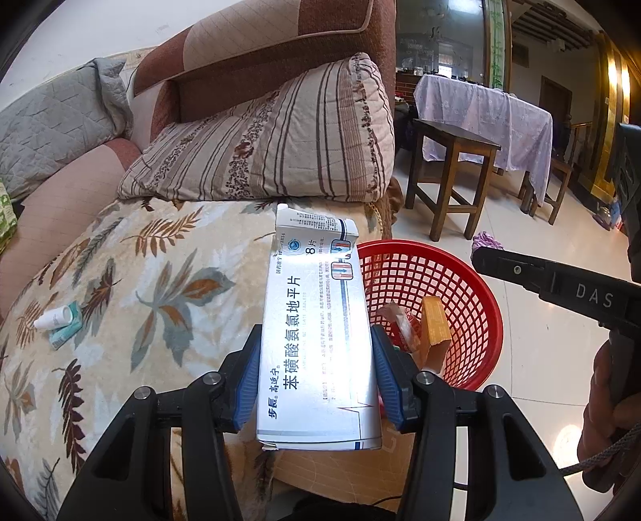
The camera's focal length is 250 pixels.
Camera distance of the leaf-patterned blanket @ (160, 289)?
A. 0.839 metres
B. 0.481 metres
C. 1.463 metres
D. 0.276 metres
D
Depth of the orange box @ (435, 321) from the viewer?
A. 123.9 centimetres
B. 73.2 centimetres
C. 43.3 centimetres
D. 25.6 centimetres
D
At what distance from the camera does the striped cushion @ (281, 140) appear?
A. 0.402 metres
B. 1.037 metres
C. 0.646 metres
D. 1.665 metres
A
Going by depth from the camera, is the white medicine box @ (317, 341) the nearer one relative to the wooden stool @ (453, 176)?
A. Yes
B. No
A
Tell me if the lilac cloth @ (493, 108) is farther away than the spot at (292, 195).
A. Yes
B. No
A
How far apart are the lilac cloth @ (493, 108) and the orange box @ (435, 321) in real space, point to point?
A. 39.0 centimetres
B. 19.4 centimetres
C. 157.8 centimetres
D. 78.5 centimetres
C
